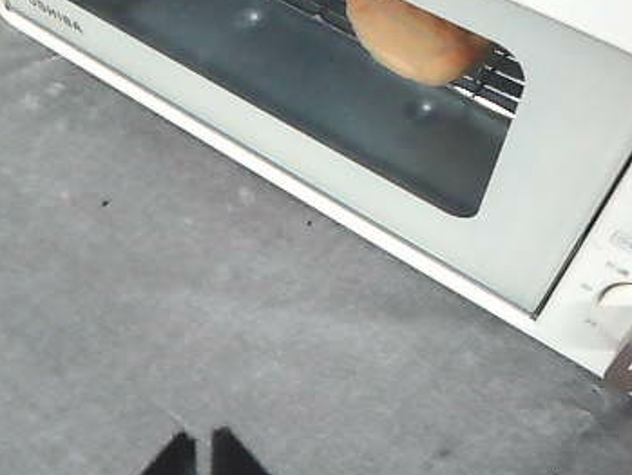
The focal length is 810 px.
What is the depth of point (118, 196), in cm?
39.9
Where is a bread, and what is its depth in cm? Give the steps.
Pixel: (421, 46)
Opposite edges: (348, 12), (468, 68)
Size in the image = √((468 − 348)² + (68 − 12)²) = 132 px
True size ≈ 4.5 cm
Depth = focal length × true size / size in the image = 810 × 4.5 / 132 = 27.6 cm
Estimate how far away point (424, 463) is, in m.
0.324
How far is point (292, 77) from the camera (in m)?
0.399
